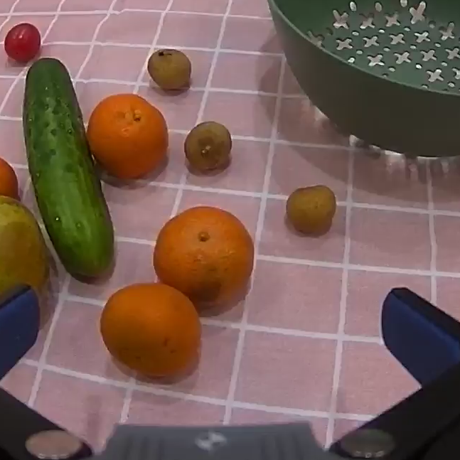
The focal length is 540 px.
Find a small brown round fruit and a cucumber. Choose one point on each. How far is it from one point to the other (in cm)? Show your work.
Small brown round fruit: pixel (312, 207), depth ≈ 26.8 cm
Cucumber: pixel (63, 175), depth ≈ 27.3 cm
Difference in the image plane ≈ 12.9 cm
Depth difference = 27.3 − 26.8 = 0.5 cm
Total distance = √(difference in the image plane² + depth difference²) = √(12.9² + 0.5²) = 12.9 cm
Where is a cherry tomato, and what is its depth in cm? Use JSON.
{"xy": [24, 40], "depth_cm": 37.4}
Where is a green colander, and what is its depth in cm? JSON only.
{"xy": [419, 27], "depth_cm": 37.4}
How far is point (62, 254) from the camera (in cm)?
25.9
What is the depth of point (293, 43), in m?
0.265
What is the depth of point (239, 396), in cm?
23.2
